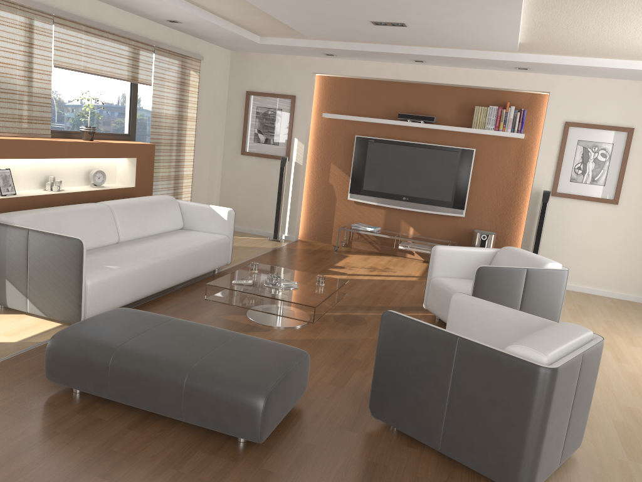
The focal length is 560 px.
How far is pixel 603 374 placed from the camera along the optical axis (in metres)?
4.18

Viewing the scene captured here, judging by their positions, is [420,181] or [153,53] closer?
[153,53]

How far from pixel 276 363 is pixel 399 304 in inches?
106

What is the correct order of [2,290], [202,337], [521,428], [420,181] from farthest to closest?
[420,181] → [2,290] → [202,337] → [521,428]

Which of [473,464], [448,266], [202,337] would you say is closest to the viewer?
[473,464]

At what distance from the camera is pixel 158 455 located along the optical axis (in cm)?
256

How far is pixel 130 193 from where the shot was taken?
6.01 m

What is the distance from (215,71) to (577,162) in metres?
4.73

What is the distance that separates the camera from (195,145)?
7295 millimetres

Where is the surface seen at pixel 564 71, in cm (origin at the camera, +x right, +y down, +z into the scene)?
(272, -189, 621)

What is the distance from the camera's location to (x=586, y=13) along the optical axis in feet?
13.2

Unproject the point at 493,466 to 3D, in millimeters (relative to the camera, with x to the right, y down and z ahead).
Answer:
(795, 1038, 2560)

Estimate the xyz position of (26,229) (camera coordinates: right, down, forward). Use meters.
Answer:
(-2.04, -0.08, 3.85)

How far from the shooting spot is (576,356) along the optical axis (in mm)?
2558

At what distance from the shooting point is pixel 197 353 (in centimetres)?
288

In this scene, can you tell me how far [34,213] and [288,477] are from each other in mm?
2912

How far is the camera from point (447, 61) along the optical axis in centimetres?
650

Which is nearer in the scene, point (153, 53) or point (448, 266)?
point (448, 266)

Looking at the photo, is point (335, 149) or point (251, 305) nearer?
point (251, 305)

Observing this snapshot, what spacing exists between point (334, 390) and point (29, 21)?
12.5ft

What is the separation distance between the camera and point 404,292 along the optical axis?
230 inches

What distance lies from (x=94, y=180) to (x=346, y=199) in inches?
135

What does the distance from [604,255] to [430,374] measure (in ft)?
15.9
